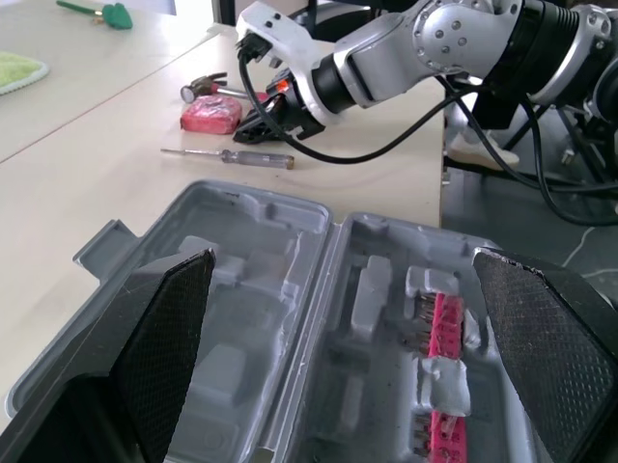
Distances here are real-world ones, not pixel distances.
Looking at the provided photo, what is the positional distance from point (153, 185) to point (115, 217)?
0.159 feet

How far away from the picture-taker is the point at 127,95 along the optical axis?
0.454m

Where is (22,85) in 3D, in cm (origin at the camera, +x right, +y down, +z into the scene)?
(-33.4, -16.7, 44.0)

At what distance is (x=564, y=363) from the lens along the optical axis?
67 millimetres

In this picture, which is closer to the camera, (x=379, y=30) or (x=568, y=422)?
(x=568, y=422)

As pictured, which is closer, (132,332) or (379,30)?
(132,332)

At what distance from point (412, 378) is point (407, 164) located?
243mm

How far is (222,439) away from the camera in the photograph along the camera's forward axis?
182 millimetres

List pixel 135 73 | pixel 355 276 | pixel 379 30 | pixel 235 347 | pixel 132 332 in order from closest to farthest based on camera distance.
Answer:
pixel 132 332 < pixel 235 347 < pixel 355 276 < pixel 379 30 < pixel 135 73

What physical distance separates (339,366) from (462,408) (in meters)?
0.065

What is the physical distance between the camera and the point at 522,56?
0.267 m

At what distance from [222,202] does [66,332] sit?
0.146m

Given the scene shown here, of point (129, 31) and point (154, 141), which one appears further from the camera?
point (129, 31)

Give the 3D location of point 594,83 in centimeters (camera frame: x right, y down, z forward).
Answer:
(20.2, -10.4, 26.9)

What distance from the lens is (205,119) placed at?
0.402 metres

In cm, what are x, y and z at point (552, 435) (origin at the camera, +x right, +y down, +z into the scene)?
(4.5, 3.8, 7.0)

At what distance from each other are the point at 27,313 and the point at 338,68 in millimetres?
278

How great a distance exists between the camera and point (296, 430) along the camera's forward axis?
17.2 cm

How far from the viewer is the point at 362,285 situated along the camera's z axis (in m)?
0.246

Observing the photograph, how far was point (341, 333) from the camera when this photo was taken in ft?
0.736

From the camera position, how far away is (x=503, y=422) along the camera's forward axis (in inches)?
7.69

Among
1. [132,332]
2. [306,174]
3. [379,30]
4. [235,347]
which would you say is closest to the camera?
[132,332]
